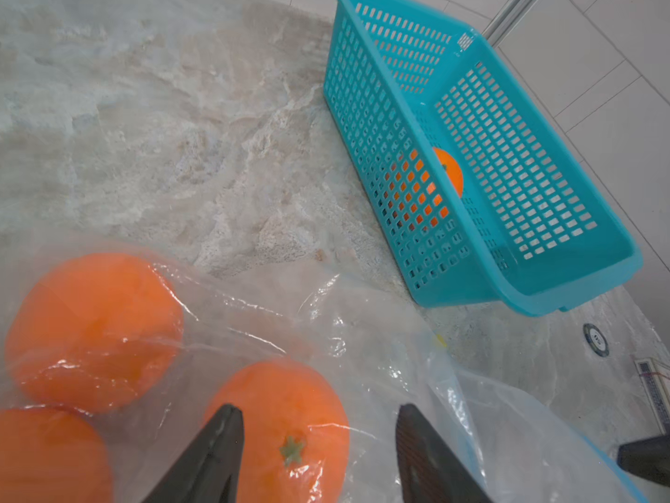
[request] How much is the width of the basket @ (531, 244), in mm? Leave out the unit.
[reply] 314
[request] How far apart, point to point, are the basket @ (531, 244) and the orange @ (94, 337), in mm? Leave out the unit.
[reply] 467
